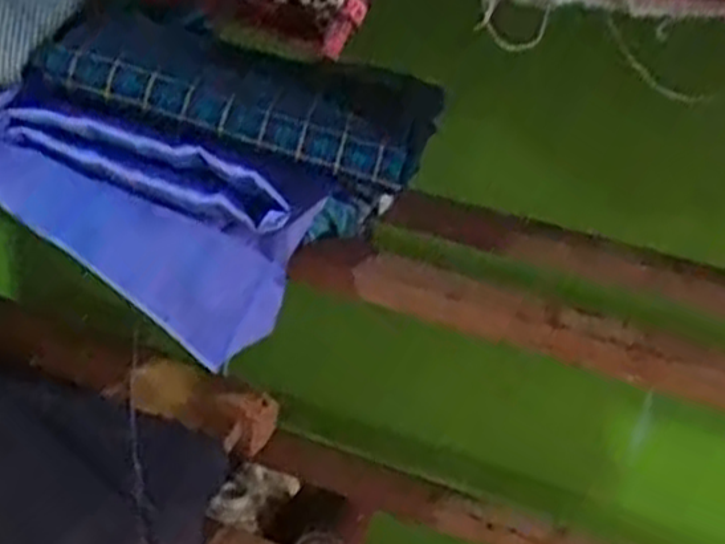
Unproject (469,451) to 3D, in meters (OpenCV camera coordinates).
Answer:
(0.104, 0.173, 0.990)

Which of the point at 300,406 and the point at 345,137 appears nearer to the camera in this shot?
the point at 345,137

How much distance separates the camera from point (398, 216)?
0.776 m

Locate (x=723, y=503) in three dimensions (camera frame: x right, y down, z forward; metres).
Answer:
(0.309, 0.199, 0.890)

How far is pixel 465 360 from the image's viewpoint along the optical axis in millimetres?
897

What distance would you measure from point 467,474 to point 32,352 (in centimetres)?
43.2

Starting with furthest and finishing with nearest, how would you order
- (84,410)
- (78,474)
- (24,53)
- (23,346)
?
(23,346) → (84,410) → (78,474) → (24,53)

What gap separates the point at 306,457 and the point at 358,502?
60mm

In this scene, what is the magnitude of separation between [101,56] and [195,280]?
0.140 meters

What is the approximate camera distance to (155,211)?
56.5 centimetres

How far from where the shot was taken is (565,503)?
973mm

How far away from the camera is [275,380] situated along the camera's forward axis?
1.076 metres

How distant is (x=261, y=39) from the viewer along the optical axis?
1.865 feet

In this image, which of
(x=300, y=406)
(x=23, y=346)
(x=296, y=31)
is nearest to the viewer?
(x=296, y=31)

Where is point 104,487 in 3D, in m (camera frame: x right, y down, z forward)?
(-0.178, 0.148, 0.695)

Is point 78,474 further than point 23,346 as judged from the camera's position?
No

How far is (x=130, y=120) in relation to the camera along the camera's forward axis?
57.2cm

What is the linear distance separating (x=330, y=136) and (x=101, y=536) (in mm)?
304

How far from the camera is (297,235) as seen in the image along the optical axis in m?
0.583

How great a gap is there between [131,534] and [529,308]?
30.6cm

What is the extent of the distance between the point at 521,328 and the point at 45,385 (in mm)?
425

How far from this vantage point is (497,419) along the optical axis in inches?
37.42

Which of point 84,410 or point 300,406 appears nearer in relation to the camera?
point 84,410
